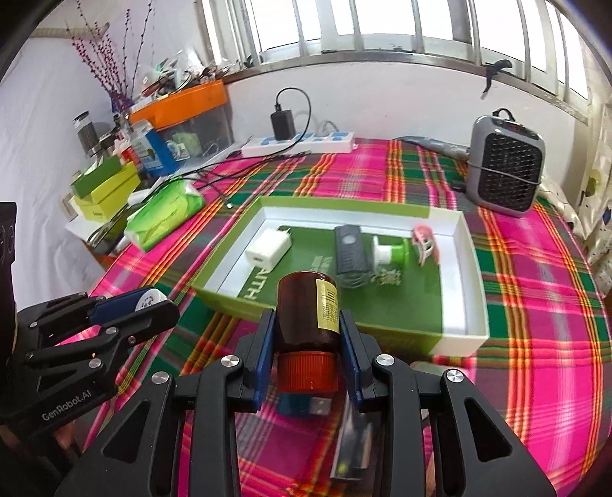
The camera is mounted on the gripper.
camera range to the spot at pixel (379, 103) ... 44 centimeters
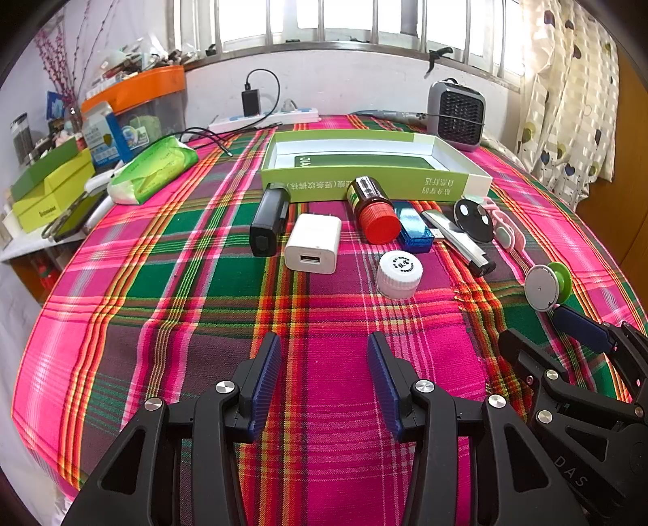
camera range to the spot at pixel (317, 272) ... 16 centimeters
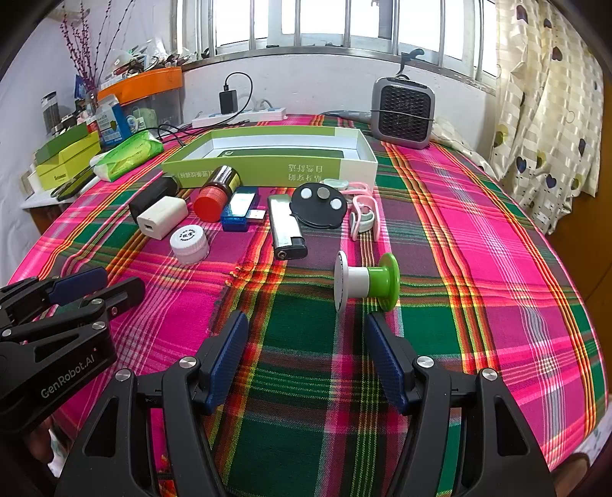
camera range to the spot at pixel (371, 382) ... 10 centimeters
